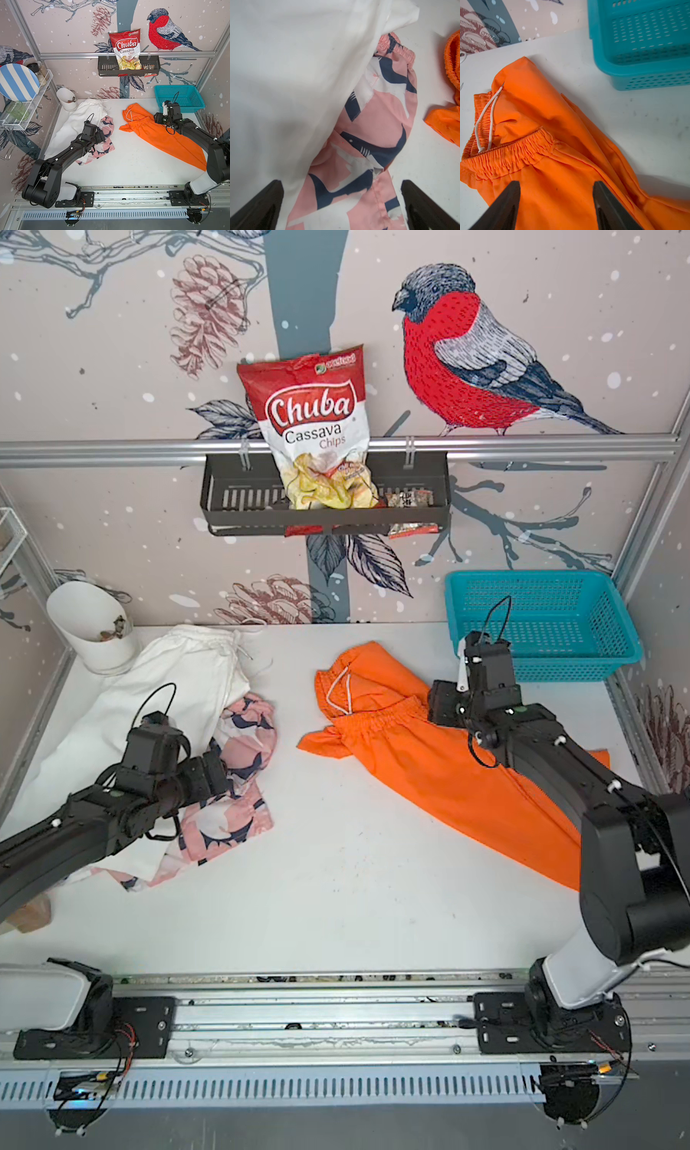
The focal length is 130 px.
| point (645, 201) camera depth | 18.3 centimetres |
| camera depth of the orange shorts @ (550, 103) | 22.6 centimetres |
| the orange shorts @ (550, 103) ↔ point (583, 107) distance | 6.9 centimetres |
